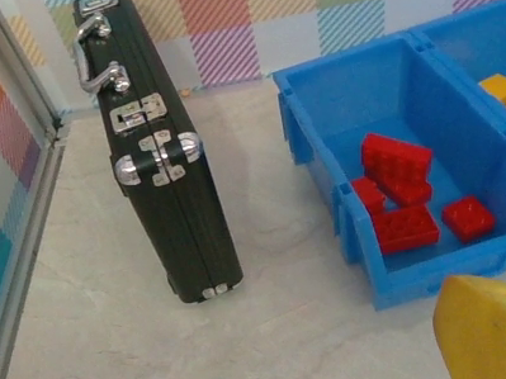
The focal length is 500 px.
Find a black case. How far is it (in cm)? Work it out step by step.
Pixel: (160, 165)
Opposite edges: (111, 163), (192, 125)
Size in the image = sqrt((192 - 111)^2 + (163 - 125)^2) = 89 px
Physical size: about 6.3 cm
Distance from the camera = focal length * physical size / size in the image = 500 * 6.3 / 89 = 35.4 cm
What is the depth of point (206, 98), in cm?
71.1
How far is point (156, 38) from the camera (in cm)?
69.7
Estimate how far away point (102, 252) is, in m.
0.559
